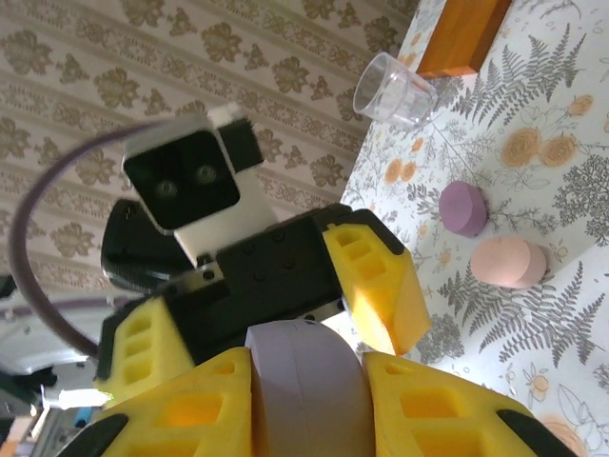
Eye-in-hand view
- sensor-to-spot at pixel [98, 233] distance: 68.0cm
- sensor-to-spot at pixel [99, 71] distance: 61.6cm
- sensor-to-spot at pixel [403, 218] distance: 49.3cm
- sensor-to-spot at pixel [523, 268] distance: 28.4cm
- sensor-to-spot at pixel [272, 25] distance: 66.9cm
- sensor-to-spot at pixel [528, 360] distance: 28.4cm
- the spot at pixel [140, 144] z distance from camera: 15.0cm
